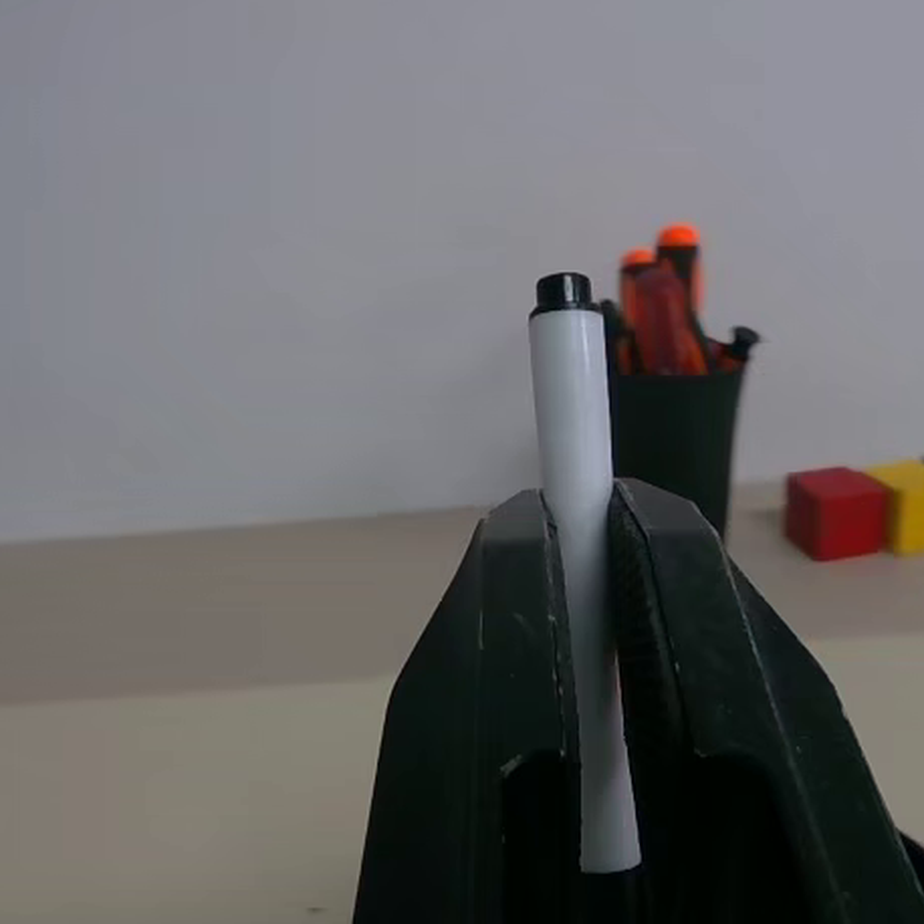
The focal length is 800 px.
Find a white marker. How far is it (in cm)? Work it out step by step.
Pixel: (569, 481)
Edge pixels: (562, 274), (608, 872)
Span in pixels = sqrt((608 - 562)^2 + (872 - 274)^2) = 600 px
Real span ≈ 7.1 cm
Depth = focal length * real span / span in pixels = 800 * 7.1 / 600 = 9.5 cm
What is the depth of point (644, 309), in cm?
41.2
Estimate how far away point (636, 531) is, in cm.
8.1
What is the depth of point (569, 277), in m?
0.100
